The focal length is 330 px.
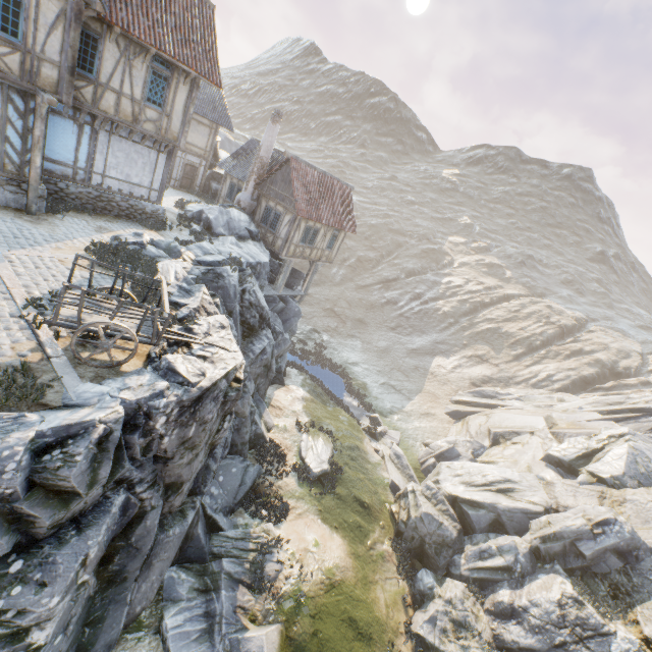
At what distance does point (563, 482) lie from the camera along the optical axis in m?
18.6

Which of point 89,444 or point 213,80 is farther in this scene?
point 213,80

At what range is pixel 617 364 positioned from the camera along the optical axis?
1533 inches

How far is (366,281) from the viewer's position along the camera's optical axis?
48.3 meters

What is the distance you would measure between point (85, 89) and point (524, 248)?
80.5 m

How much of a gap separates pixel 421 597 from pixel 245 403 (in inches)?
456

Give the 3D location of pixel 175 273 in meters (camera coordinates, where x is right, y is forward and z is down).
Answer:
(-5.65, 12.26, -1.97)

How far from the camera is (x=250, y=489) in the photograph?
47.0 ft

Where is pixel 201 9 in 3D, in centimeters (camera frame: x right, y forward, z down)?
(-548, 1432, -1390)

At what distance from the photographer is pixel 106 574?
7.18 metres

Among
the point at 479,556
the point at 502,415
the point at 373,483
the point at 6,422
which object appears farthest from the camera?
the point at 502,415

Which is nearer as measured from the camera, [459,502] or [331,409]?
[459,502]

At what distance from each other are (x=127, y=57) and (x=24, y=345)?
12004mm

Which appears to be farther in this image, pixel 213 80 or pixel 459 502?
pixel 459 502

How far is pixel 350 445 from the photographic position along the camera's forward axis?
2136 cm

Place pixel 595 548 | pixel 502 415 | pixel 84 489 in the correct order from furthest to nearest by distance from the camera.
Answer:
pixel 502 415
pixel 595 548
pixel 84 489

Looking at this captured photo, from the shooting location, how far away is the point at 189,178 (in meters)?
27.2

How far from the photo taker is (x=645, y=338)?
4900 centimetres

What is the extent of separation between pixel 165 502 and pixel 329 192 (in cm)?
2185

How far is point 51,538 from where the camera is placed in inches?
227

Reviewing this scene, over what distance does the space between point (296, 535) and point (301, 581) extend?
1.85 m

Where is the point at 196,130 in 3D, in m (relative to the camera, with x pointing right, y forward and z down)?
(-10.11, 25.38, -15.19)

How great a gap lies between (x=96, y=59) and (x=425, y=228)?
61870 millimetres
